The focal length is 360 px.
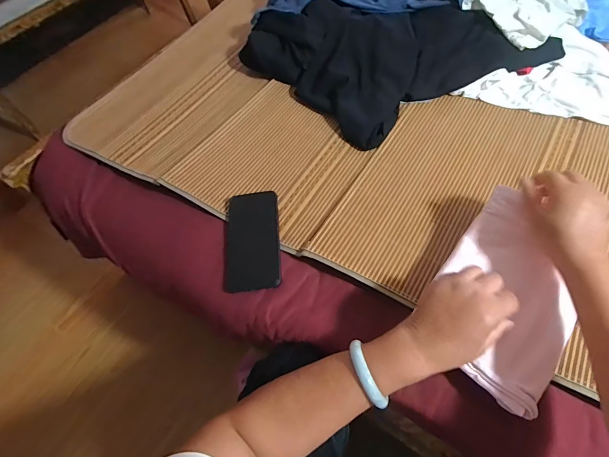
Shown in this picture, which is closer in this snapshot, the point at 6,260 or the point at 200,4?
the point at 6,260

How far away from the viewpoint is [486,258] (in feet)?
1.490

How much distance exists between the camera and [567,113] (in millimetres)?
630

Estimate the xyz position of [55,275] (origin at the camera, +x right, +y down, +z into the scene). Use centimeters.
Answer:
(-76.0, 14.3, 118.3)

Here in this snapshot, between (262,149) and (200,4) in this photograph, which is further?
(200,4)

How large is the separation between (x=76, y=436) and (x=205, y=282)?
0.729 m

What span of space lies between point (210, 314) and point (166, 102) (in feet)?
1.478

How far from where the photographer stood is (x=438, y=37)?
0.714m

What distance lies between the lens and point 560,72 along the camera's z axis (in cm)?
68.6

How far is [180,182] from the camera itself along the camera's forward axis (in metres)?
0.636

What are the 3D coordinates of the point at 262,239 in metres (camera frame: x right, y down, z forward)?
(-0.062, 0.017, 0.556)

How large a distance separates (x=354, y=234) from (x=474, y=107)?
37.9 cm

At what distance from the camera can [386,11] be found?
784 millimetres

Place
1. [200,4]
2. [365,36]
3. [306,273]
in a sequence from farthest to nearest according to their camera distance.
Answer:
[200,4], [365,36], [306,273]

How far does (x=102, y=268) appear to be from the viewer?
1134mm

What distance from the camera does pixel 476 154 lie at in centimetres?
62.0

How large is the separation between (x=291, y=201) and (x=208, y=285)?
0.612 feet

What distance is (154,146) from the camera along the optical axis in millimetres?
702

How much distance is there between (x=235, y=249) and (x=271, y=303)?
10.1cm

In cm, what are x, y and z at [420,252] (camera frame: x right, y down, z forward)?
(17.7, 3.7, 52.6)

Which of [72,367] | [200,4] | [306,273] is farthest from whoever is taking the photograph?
[200,4]

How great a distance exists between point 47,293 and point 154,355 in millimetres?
436
